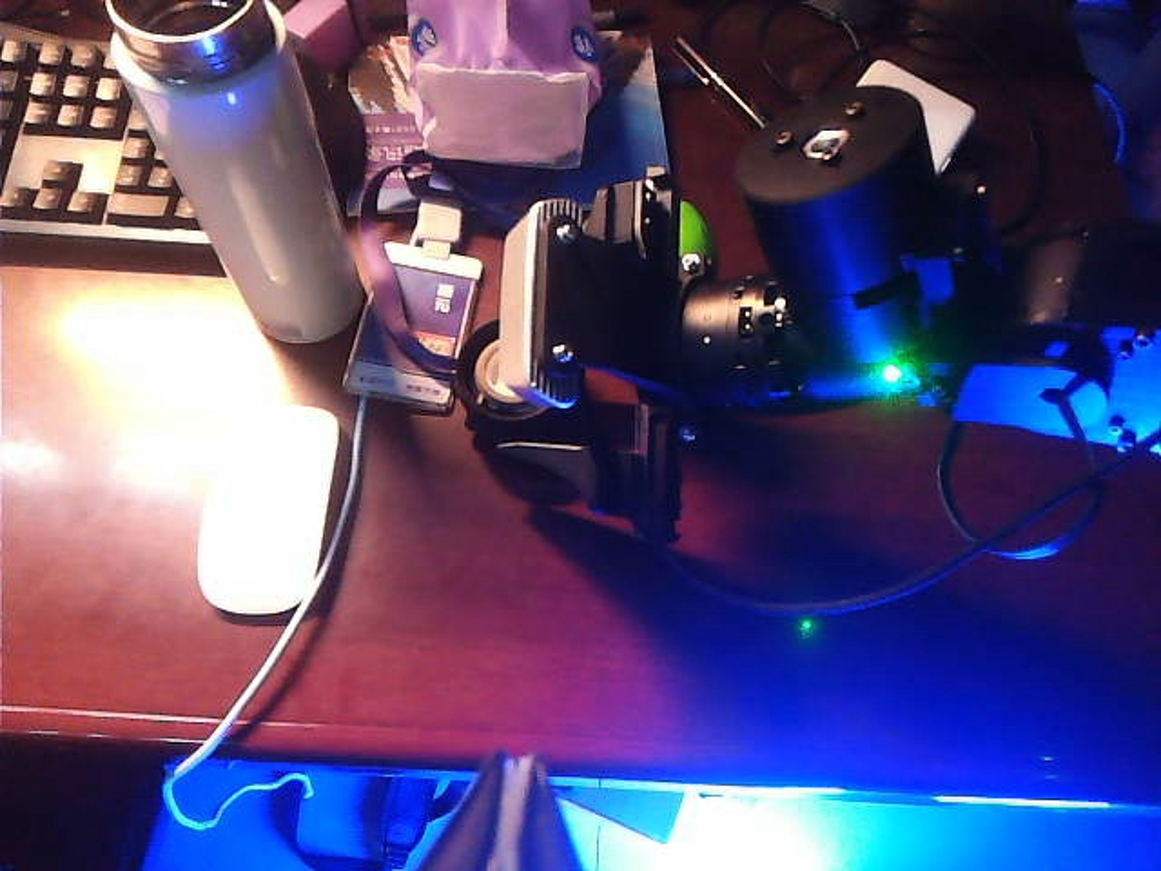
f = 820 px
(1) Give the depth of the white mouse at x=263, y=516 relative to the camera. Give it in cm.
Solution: 41.6
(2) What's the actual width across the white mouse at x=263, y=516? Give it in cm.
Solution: 6.0
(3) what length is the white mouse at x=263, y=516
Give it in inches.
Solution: 4.3
